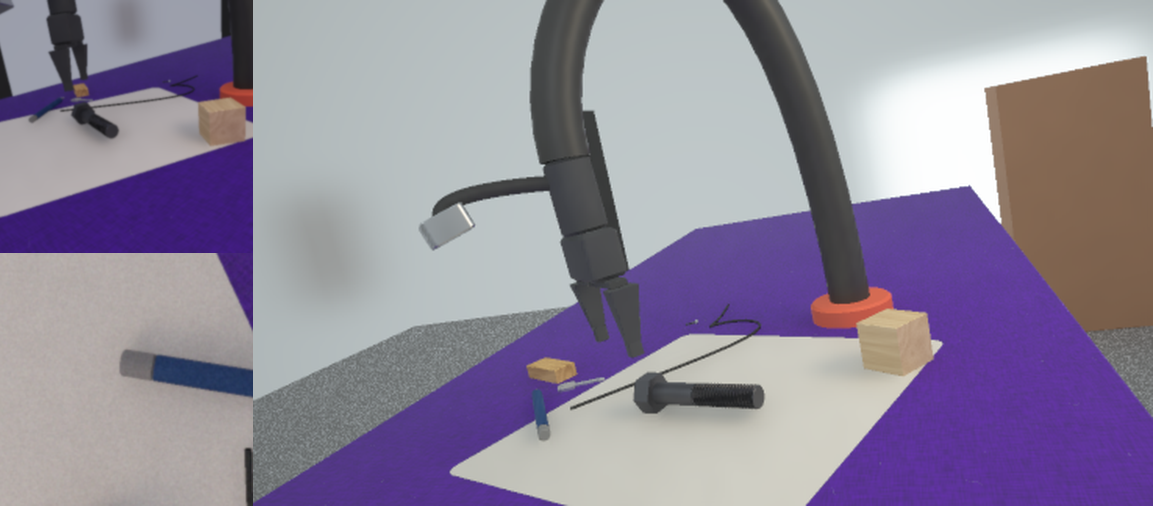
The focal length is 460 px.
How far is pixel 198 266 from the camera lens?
0.175 m

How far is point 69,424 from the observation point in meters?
0.197

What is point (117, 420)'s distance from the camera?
192mm

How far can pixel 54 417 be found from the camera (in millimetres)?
197

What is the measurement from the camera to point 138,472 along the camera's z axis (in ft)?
0.640

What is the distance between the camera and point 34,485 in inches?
8.09
